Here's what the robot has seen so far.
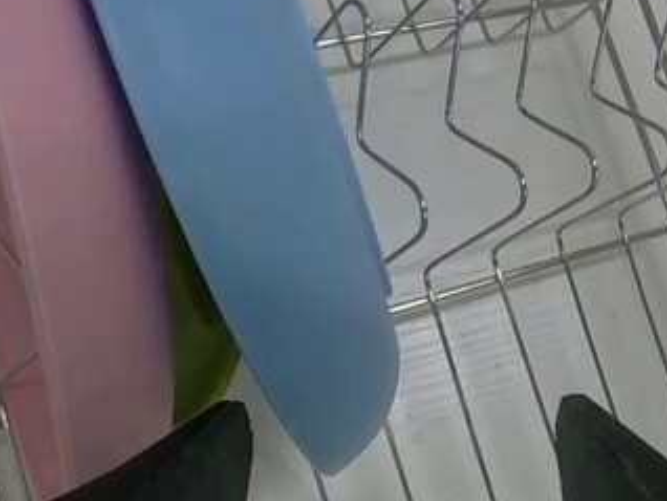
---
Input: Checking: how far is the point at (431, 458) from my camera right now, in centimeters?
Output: ~31.9 centimeters
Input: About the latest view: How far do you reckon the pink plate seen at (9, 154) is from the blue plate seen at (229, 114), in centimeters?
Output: ~3.2 centimeters
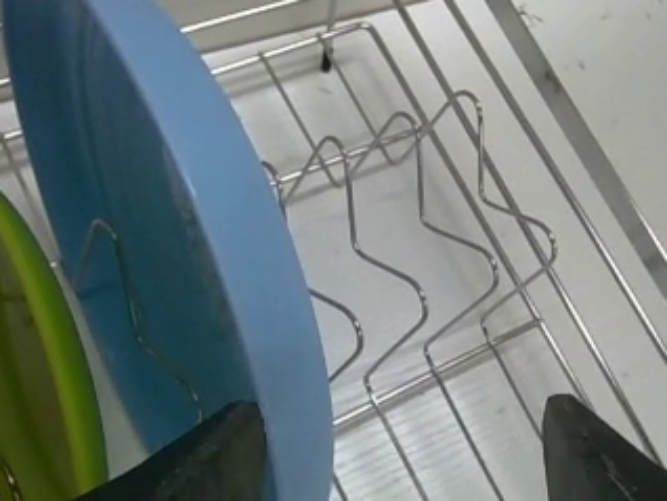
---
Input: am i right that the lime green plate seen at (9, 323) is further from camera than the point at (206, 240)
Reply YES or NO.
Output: YES
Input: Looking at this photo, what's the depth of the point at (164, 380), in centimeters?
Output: ~32.2 centimeters
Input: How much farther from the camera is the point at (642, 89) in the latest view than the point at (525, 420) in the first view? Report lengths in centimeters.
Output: 12.9 centimeters
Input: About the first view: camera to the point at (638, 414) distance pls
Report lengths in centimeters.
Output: ~34.0 centimeters
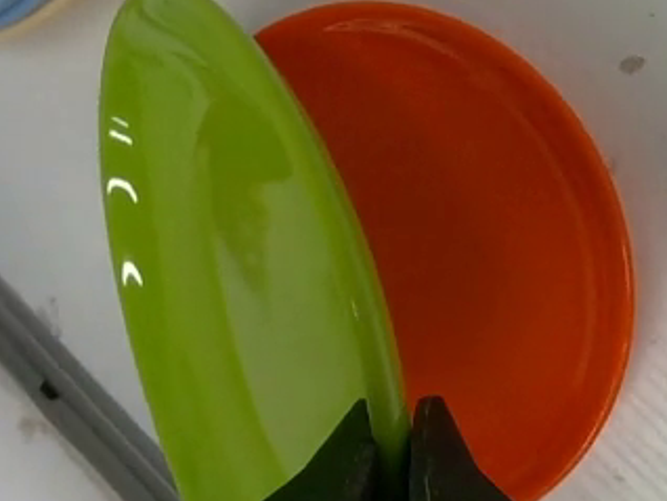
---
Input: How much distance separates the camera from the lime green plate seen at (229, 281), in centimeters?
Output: ~20.9 centimeters
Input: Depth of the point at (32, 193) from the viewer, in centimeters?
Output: ~32.1 centimeters
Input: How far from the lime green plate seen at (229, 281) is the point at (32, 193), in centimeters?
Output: ~14.2 centimeters
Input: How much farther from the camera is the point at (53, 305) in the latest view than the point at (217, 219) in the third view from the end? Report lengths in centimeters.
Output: 19.6 centimeters
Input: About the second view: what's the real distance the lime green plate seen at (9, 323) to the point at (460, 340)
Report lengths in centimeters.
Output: ~19.0 centimeters
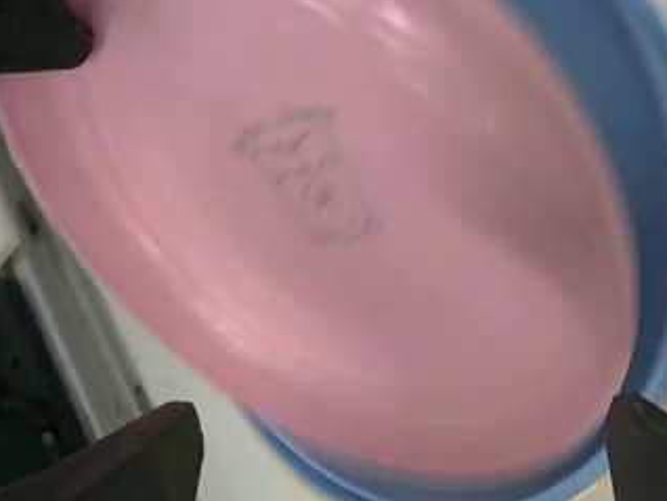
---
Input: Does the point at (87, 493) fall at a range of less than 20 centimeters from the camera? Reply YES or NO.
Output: YES
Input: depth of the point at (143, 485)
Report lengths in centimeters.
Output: ~12.3 centimeters
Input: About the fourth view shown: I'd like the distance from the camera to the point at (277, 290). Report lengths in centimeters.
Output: ~25.4 centimeters
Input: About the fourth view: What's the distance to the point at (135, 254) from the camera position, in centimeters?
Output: ~27.3 centimeters
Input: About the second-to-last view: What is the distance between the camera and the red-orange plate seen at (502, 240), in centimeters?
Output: ~21.4 centimeters
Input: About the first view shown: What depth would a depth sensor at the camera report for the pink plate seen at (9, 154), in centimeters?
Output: ~12.5 centimeters
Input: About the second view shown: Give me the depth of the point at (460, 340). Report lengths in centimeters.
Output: ~38.4 centimeters
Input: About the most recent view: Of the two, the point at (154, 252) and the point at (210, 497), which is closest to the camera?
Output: the point at (154, 252)
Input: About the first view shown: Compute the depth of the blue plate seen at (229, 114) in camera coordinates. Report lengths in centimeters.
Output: ~13.0 centimeters
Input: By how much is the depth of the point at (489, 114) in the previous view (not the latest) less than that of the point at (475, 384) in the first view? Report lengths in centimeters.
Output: 11.9 centimeters
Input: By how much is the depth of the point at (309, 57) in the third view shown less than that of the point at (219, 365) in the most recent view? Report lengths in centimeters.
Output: 3.8 centimeters
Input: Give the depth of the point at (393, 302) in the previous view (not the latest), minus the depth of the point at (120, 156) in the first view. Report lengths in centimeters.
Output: 10.3 centimeters
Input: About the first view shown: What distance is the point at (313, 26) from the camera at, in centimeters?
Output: ~35.8 centimeters
